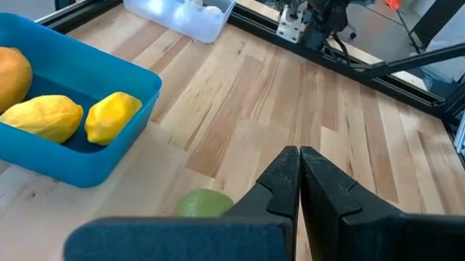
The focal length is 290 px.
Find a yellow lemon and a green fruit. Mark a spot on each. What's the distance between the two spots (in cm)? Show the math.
Yellow lemon: at (112, 112), depth ≈ 28.5 cm
Green fruit: at (204, 204), depth ≈ 26.3 cm
Difference across the image ≈ 13.0 cm
Depth difference = 28.5 − 26.3 = 2.2 cm
Distance = √(difference across the image² + depth difference²) = √(13.0² + 2.2²) = 13.2 cm
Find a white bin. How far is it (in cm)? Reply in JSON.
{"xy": [159, 4], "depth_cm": 48.6}
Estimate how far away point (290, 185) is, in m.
0.072
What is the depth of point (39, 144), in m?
0.224
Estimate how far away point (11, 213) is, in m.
0.235
